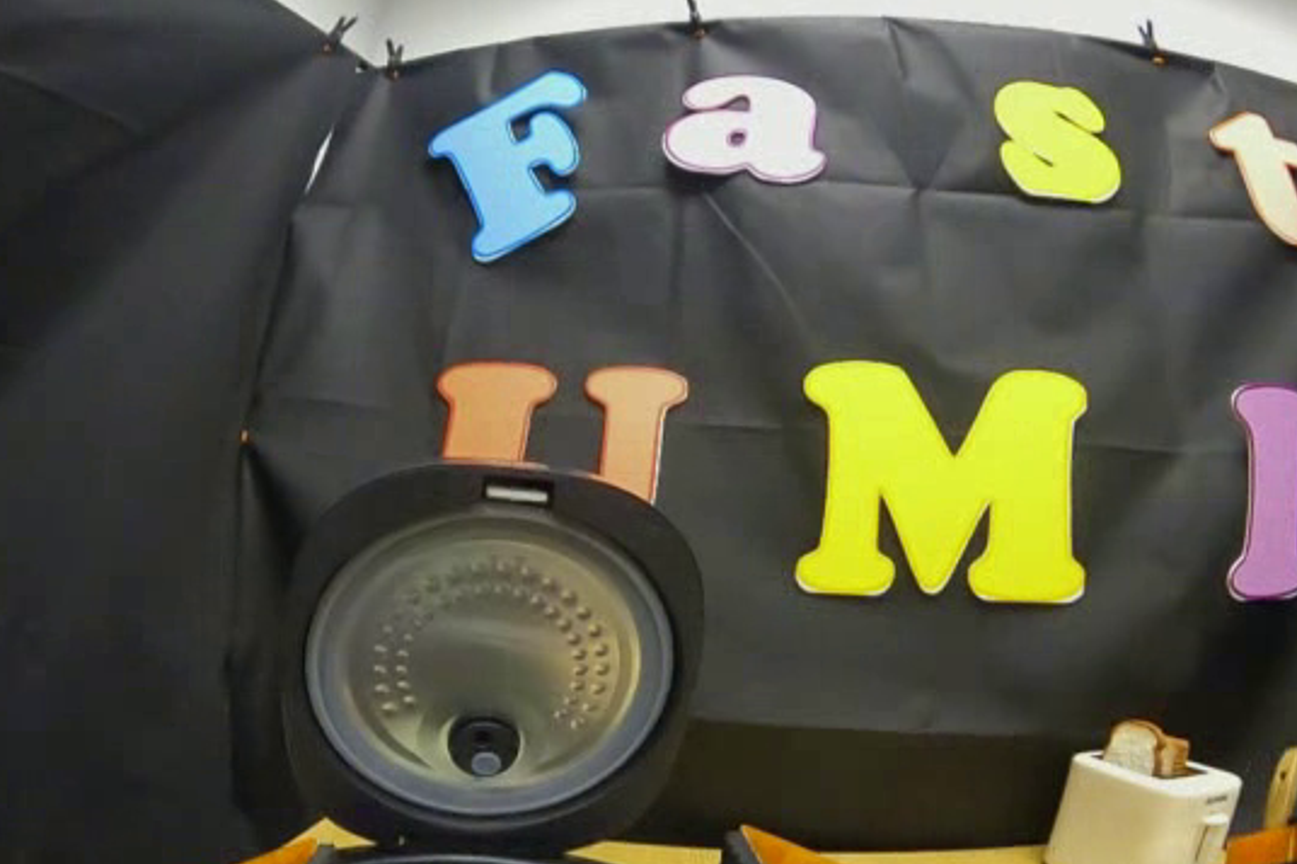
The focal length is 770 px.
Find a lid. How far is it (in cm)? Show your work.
Position in the image: (490, 623)
Edge pixels: (294, 646), (691, 669)
Size in the image = sqrt((691 - 294)^2 + (669 - 646)^2) = 398 px
Real size: about 21.9 cm
Distance = focal length * real size / size in the image = 770 * 21.9 / 398 = 42.4 cm
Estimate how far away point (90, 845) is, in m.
0.84
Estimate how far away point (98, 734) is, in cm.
86.6
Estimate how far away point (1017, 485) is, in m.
0.75
